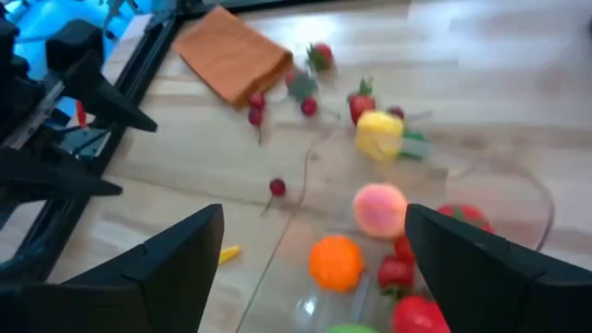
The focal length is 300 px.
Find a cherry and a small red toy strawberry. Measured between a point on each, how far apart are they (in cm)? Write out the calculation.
Cherry: at (309, 104), depth ≈ 39.4 cm
Small red toy strawberry: at (319, 51), depth ≈ 40.9 cm
Difference in the image plane ≈ 7.8 cm
Depth difference = 40.9 − 39.4 = 1.5 cm
Total distance = √(difference in the image plane² + depth difference²) = √(7.8² + 1.5²) = 7.9 cm
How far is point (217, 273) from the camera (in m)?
0.357
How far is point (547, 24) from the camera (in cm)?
34.0
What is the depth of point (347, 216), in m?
0.330
